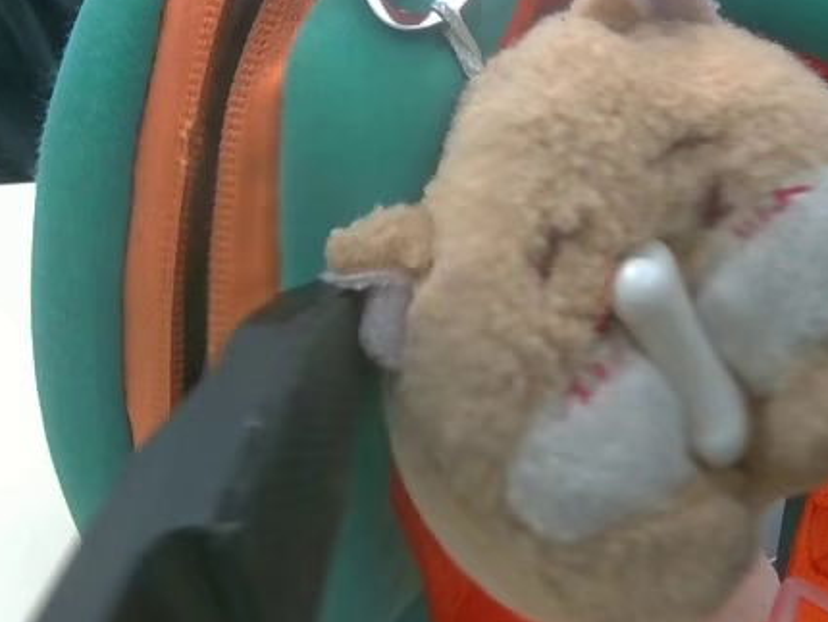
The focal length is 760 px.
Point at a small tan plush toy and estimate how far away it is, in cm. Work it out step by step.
Position in the image: (634, 295)
Endpoints: (451, 130), (806, 489)
Span in pixels = sqrt((806 - 451)**2 + (489 - 130)**2) = 505 px
Real span ~ 5.6 cm
Depth = focal length * real span / span in pixels = 760 * 5.6 / 505 = 8.4 cm
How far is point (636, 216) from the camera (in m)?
0.08
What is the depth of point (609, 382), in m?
0.08
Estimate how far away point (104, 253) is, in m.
0.10
